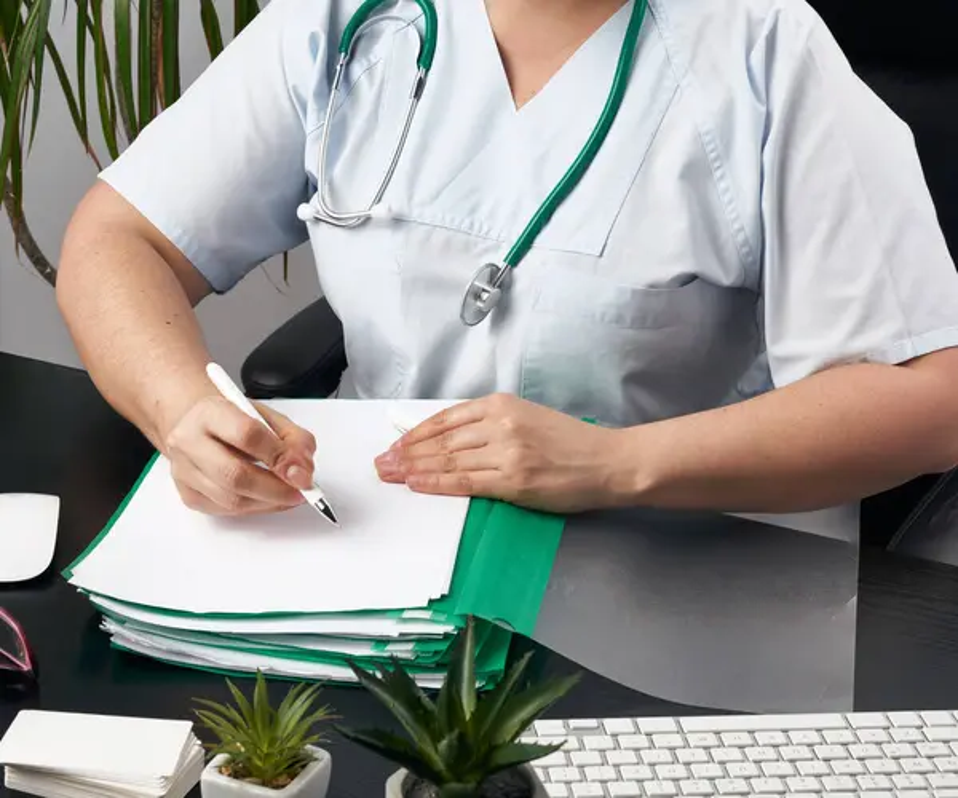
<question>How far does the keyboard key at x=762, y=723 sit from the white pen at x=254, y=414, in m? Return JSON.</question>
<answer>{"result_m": 0.36}</answer>
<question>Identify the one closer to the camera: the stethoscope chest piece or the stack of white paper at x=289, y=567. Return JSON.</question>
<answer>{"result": "stack of white paper"}</answer>
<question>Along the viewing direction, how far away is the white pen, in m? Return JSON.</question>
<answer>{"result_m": 1.26}</answer>
